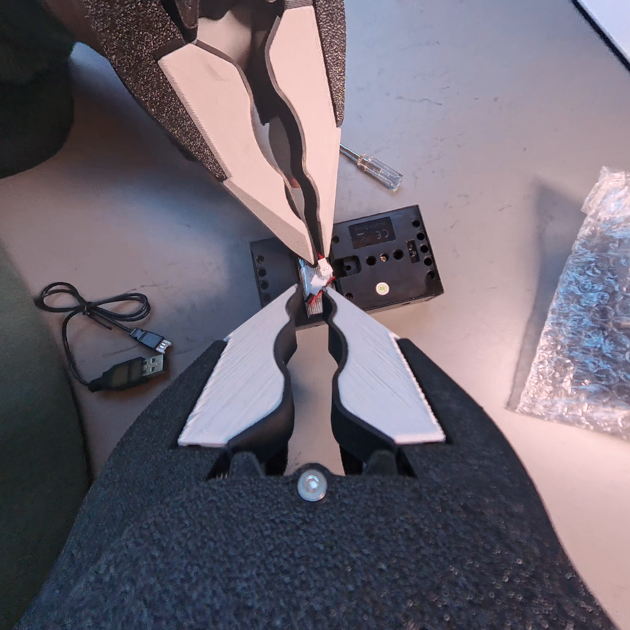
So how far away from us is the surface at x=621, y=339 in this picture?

It's about 0.141 metres away.

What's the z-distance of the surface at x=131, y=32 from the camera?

Its depth is about 0.085 metres.

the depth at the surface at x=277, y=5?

Maybe 0.101 metres.

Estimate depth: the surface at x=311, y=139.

0.122 metres, roughly.

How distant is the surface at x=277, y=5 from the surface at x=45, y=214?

0.210 metres

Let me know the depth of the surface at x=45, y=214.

Looks like 0.193 metres.

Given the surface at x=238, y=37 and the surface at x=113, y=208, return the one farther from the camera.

Probably the surface at x=113, y=208.

